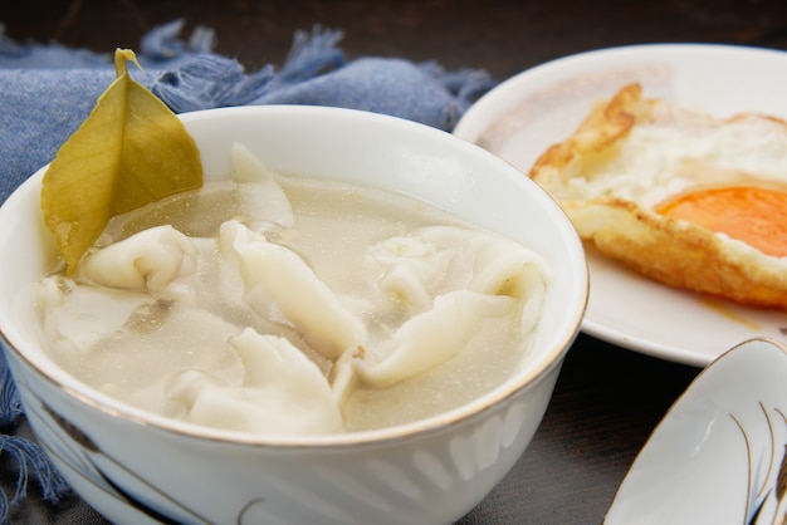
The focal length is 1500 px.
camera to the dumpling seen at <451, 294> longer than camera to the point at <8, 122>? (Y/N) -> N.
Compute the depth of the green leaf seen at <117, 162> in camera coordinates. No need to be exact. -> 358 mm.
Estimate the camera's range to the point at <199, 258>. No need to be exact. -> 352 mm.
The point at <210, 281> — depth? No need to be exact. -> 346 mm.
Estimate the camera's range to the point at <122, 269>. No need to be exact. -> 339 mm.
